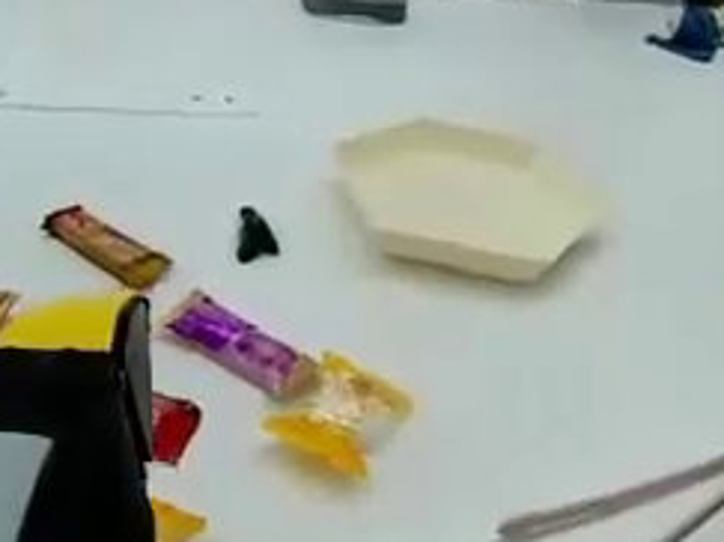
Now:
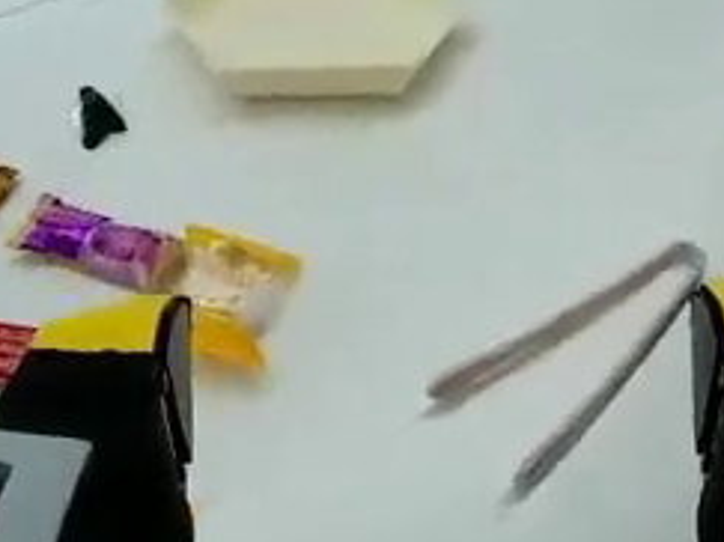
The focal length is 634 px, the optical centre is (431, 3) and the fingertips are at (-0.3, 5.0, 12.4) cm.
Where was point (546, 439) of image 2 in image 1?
out of view
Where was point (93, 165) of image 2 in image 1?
[244, 276]
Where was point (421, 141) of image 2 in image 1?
[541, 327]
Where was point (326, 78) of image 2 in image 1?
[467, 255]
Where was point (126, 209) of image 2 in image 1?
[271, 323]
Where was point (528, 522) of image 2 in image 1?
out of view
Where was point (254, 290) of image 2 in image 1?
[374, 417]
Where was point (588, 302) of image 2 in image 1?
[643, 486]
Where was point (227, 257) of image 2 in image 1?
[356, 386]
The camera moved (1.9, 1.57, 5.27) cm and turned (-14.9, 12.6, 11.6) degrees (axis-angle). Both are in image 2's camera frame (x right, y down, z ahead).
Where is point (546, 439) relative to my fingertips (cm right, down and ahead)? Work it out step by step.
Match in image 1: out of view, so can't triangulate
Depth ≈ 18.6 cm
Right of the camera ≈ 4.1 cm
Down from the camera ≈ 15.7 cm
From the fingertips = (right, down, depth) − fingertips = (4.1, 15.7, 18.6) − (-0.3, 5.0, 12.4) = (4.4, 10.7, 6.2) cm
If I closed now, would that point be between the fingertips? no
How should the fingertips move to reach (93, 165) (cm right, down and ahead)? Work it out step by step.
Match in image 1: (244, 276)
Lens distortion: too large to triangulate
Depth ≈ 29.9 cm
Right of the camera ≈ -18.2 cm
Down from the camera ≈ 8.7 cm
From the fingertips = (right, down, depth) − fingertips = (-18.2, 8.7, 29.9) − (-0.3, 5.0, 12.4) = (-17.9, 3.7, 17.5) cm
If I closed now, would that point be between the fingertips? no
